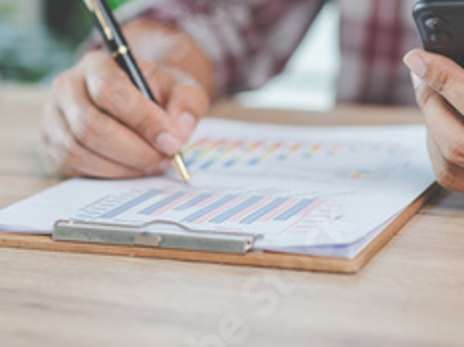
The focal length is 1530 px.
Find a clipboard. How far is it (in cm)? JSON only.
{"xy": [189, 244], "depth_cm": 78.5}
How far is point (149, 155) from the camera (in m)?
0.923
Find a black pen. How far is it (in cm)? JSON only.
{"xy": [116, 42], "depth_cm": 97.0}
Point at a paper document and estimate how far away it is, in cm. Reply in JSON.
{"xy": [258, 187], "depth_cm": 88.2}
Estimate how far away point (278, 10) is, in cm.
141.3
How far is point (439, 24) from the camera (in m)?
0.828
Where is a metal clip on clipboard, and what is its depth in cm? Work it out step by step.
Pixel: (155, 236)
Endpoints: (52, 229), (254, 242)
Size in the image = √((254 − 52)² + (242 − 229)²) = 202 px
Actual size ≈ 10.5 cm
Depth = focal length × actual size / size in the image = 1530 × 10.5 / 202 = 79.5 cm
